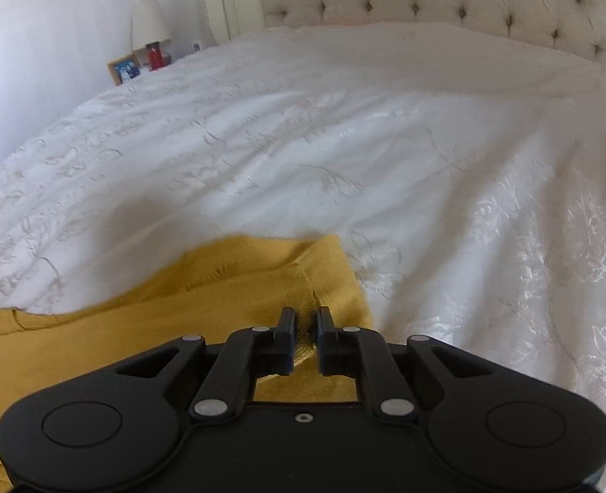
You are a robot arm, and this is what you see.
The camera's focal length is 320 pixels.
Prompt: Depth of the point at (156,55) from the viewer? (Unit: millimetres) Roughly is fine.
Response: 983 mm

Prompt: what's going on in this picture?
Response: a black two-fingered gripper is at a piece of mustard yellow fabric lying on a bed with a shiny white patterned cover.

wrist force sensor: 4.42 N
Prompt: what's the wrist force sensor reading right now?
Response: the wrist force sensor reads 4.42 N.

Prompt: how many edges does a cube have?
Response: a cube has 12 edges.

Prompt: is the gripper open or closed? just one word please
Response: closed

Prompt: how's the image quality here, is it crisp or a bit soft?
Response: a bit soft and grainy

